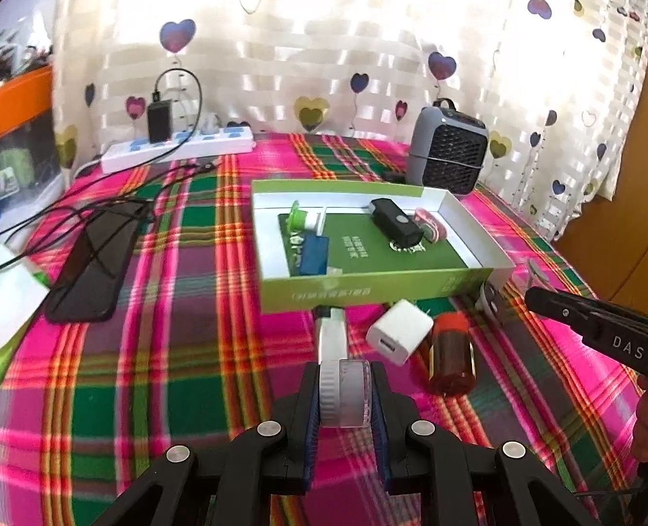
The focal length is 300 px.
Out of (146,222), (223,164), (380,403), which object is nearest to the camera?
(380,403)

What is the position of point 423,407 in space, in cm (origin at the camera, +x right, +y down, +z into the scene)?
(6.5, 9.4, 17.0)

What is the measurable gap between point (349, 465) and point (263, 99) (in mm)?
562

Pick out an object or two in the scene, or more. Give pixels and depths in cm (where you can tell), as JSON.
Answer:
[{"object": "green box", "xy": [366, 290], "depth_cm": 21.9}, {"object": "clear round lidded container", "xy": [345, 393]}]

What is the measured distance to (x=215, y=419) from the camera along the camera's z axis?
5.79 inches

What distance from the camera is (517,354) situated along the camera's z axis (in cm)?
21.2

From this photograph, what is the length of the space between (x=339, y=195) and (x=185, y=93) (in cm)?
37.2

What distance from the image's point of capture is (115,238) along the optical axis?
240 millimetres

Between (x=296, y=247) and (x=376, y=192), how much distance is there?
124 mm

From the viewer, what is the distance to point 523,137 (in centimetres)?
60.7

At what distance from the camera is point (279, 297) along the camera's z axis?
202mm

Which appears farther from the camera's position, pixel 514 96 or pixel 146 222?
pixel 514 96

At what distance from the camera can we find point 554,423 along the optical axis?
16.0 centimetres

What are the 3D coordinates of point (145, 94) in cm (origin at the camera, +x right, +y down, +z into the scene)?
(-32.3, -31.2, 40.6)

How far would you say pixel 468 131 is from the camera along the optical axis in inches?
13.52

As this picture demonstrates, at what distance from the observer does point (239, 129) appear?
1.532ft

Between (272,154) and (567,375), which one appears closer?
(567,375)

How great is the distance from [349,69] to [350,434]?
1.884ft
